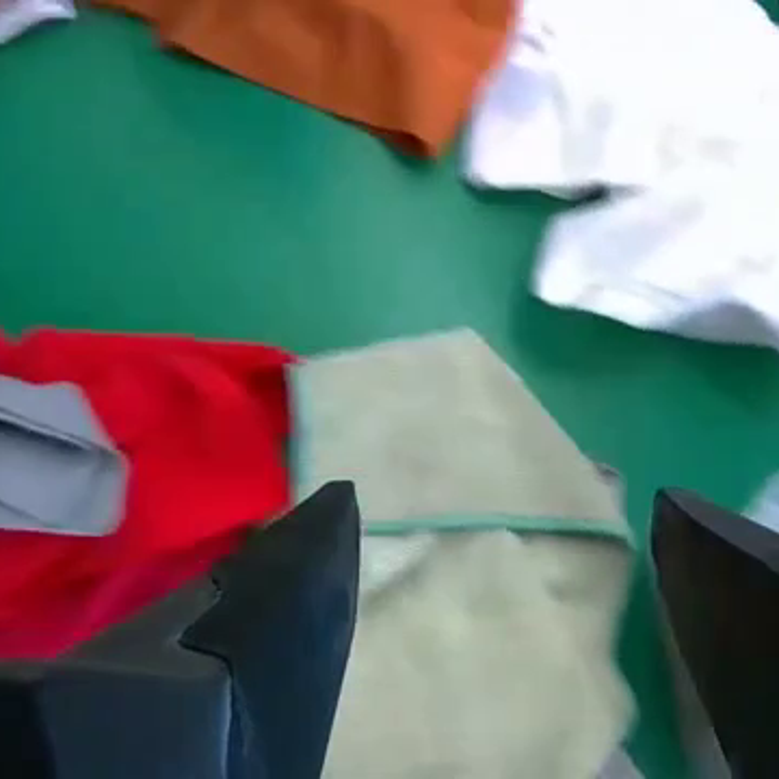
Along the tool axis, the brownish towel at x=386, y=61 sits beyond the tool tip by 0.314 m.
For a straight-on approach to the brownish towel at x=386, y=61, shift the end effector 0.041 m to the left and 0.090 m up.
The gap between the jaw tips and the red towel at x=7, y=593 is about 0.223 m.
